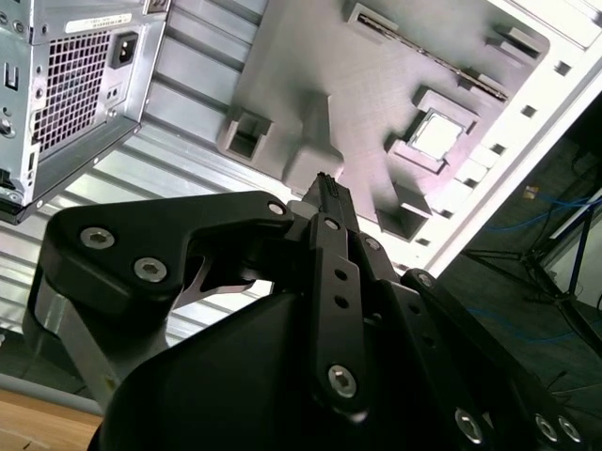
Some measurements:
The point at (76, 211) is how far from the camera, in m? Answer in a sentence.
From where the picture was taken, the point at (76, 211) is about 0.079 m away.
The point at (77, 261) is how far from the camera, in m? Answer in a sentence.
From where the picture was taken, the point at (77, 261) is about 0.070 m away.
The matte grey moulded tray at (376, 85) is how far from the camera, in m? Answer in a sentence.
From where the picture was taken, the matte grey moulded tray at (376, 85) is about 0.318 m away.
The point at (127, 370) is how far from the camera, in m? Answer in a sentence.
From where the picture was taken, the point at (127, 370) is about 0.069 m away.
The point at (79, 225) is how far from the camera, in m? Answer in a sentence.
From where the picture was taken, the point at (79, 225) is about 0.077 m away.
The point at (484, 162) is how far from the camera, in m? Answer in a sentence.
From where the picture was taken, the point at (484, 162) is about 0.358 m away.
